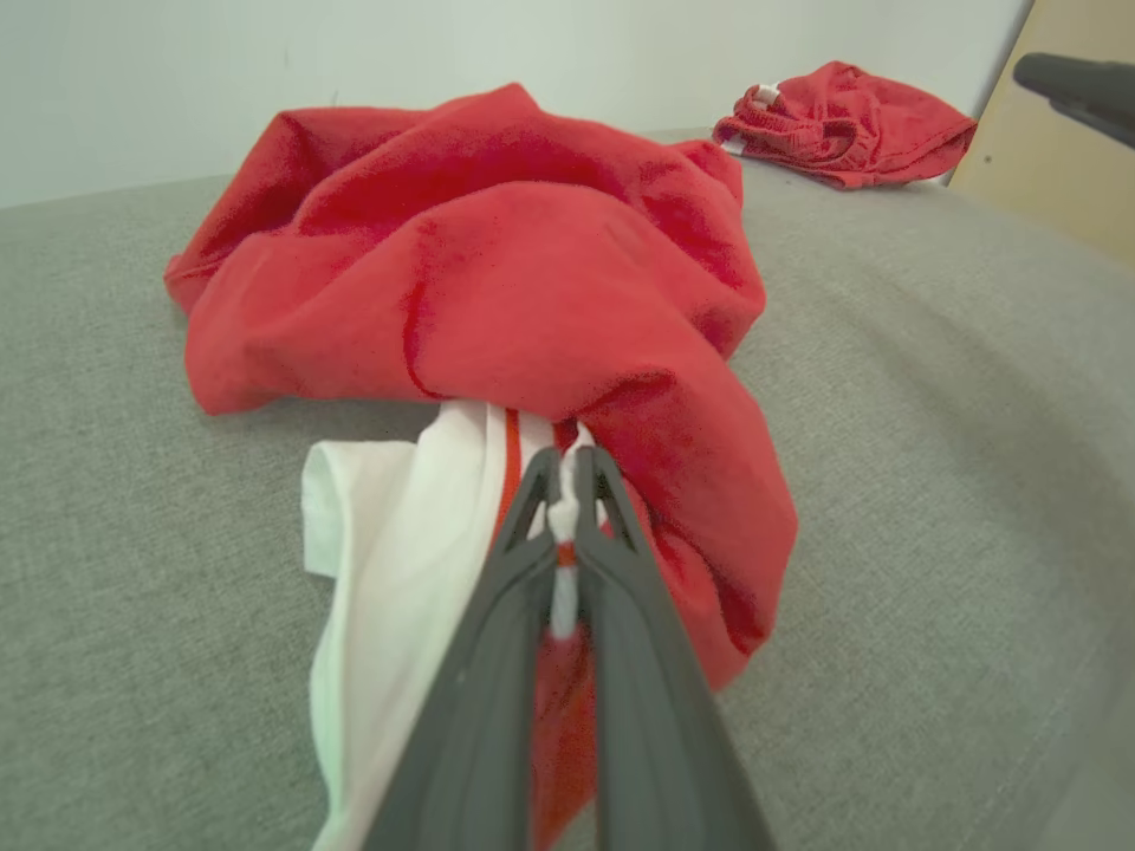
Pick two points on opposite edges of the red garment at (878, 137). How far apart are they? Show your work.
Actual span ~ 17.3 cm
Edges: (746, 93), (955, 163)
Span in pixels = sqrt((955 - 746)**2 + (163 - 93)**2) = 220 px
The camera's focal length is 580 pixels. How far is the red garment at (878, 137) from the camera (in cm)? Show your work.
Depth = focal length * actual span / span in pixels = 580 * 17.3 / 220 = 45.6 cm
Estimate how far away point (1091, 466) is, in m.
0.212
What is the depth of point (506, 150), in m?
0.177
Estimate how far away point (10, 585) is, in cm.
12.8
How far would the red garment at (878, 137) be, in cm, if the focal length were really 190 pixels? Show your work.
Depth = focal length * actual span / span in pixels = 190 * 17.3 / 220 = 14.9 cm
